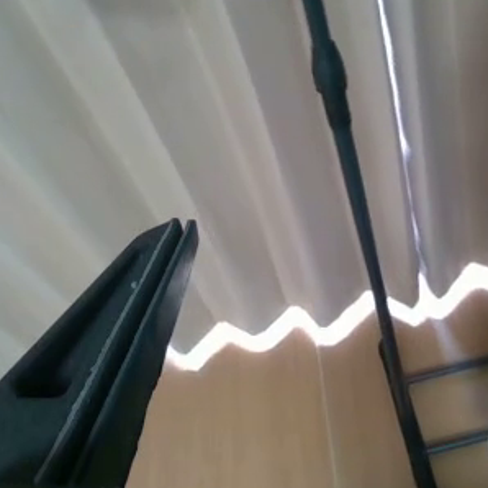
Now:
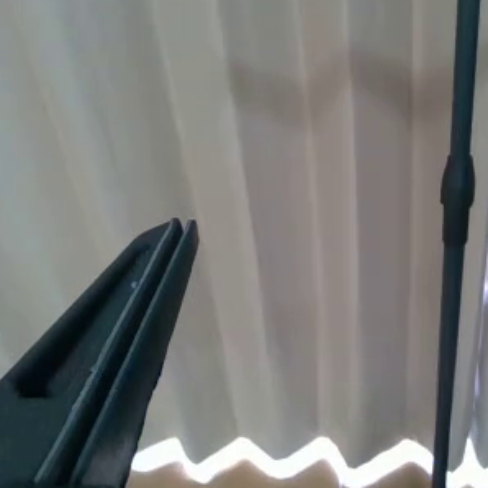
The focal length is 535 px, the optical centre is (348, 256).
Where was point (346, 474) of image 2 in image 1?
[320, 334]
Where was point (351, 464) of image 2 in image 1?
[322, 324]
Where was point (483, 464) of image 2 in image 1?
[438, 295]
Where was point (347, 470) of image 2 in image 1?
[321, 330]
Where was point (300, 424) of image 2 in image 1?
[269, 301]
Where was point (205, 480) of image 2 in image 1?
[197, 367]
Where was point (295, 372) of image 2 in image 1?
[248, 258]
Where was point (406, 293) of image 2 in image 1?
[330, 165]
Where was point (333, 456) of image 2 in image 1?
[305, 321]
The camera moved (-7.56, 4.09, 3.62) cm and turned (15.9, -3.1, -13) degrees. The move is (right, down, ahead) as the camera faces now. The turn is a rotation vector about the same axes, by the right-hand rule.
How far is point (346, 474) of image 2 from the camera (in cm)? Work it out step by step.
In image 1: (320, 334)
Lens distortion: small
Without the rotation = (320, 334) rotated by (-15.9, 3.1, 13) degrees = (312, 489)
Disparity in x = 312 - 346 = -34 px
Pixels from centre = 312 - 348 = -36 px
Depth = (focal length × move right - pixels from centre × move ahead) / disparity = (535 × (-7.56) - (-36) × 3.62) / (-34) = (-4044.6 - (-130.32)) / (-34) = -3914.28 / (-34) = 115.1 cm
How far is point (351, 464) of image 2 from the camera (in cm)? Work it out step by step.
In image 1: (322, 324)
Lens distortion: small
Without the rotation = (322, 324) rotated by (-15.9, 3.1, 13) degrees = (317, 478)
Disparity in x = 317 - 351 = -34 px
Pixels from centre = 317 - 348 = -31 px
Depth = (focal length × move right - pixels from centre × move ahead) / disparity = (535 × (-7.56) - (-31) × 3.62) / (-34) = (-4044.6 - (-112.22)) / (-34) = -3932.38 / (-34) = 115.7 cm
